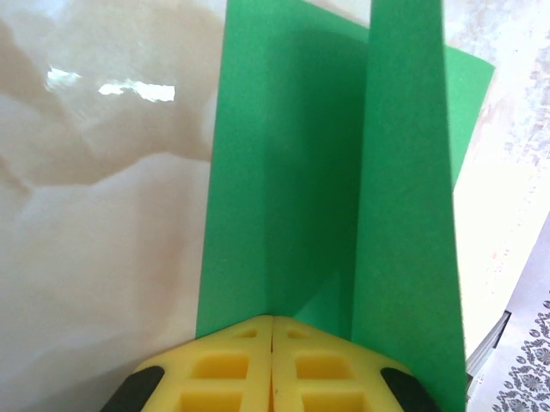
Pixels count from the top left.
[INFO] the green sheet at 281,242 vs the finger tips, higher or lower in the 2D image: higher
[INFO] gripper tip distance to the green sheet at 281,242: 1 inch
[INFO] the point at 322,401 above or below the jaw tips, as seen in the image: below
